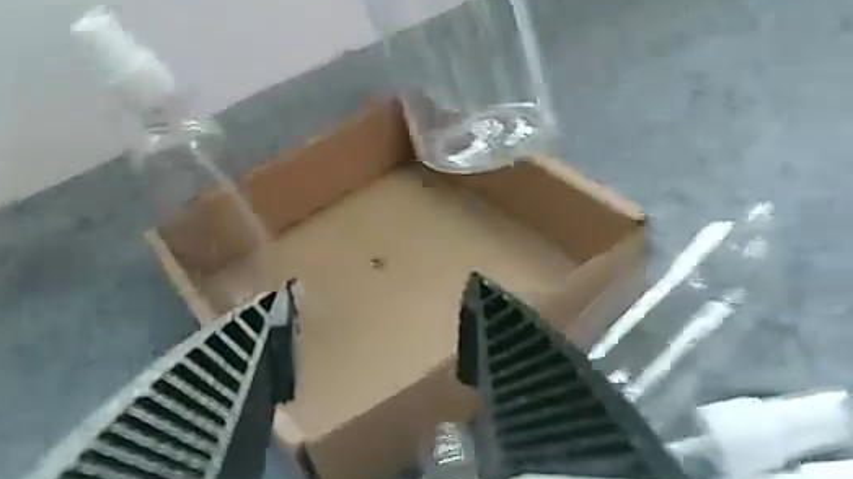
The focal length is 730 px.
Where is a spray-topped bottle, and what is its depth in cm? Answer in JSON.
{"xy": [209, 228], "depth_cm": 34.5}
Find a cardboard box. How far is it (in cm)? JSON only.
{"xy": [384, 237], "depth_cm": 35.8}
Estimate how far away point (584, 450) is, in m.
0.09
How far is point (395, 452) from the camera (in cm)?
25.1
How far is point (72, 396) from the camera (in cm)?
32.9
